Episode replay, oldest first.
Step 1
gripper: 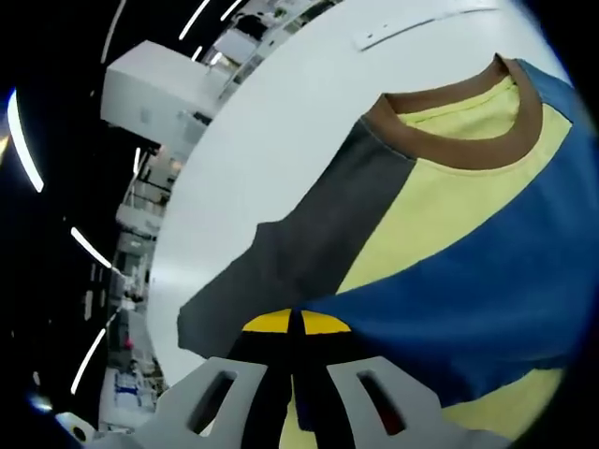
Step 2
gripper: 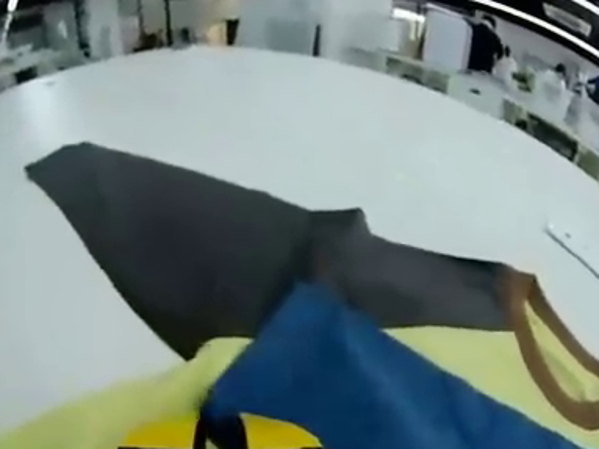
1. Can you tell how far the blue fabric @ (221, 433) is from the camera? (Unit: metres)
~0.10 m
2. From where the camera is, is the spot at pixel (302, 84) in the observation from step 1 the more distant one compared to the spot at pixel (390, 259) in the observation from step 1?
yes
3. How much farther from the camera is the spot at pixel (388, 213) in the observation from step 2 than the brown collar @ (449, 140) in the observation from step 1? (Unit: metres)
0.18 m
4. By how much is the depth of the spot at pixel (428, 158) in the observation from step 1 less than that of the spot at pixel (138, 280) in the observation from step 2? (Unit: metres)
0.08 m
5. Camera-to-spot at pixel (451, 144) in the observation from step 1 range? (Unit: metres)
~0.08 m
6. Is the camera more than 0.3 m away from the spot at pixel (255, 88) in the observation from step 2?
yes
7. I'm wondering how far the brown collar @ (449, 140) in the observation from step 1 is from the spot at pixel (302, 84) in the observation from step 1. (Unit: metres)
~0.25 m
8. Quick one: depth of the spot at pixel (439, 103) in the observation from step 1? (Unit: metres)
~0.09 m
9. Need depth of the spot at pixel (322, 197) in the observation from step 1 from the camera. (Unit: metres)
~0.14 m
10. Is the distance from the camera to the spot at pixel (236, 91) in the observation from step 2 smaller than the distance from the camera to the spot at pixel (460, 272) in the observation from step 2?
no
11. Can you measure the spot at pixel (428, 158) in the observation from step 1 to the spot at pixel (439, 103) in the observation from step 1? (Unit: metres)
~0.05 m
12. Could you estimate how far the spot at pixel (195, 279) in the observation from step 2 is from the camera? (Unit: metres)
~0.18 m
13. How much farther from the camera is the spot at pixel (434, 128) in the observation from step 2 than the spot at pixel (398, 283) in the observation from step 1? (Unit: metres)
0.42 m
